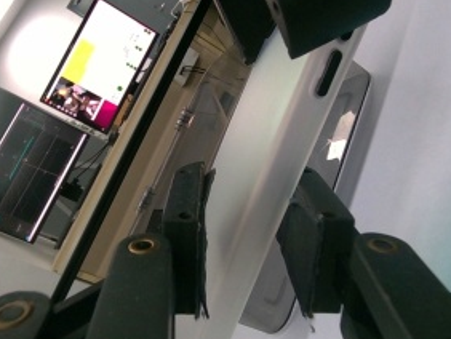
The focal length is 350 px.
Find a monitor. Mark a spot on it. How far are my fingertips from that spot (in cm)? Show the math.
Where the fingertips would meet: pixel (237, 194), depth ≈ 11.4 cm
Monitor: pixel (96, 72), depth ≈ 175.0 cm
Forward = object depth − fingertip depth = 175.0 − 11.4 = 163.6 cm
Right of the fingertips ≈ -57.0 cm
Down from the fingertips ≈ -50.6 cm
Total distance = √(forward² + right² + down²) = √(163.6² + (-57.0)² + (-50.6)²) = 180.5 cm
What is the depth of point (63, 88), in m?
1.704
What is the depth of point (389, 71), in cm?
26.4
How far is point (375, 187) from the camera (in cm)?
22.3
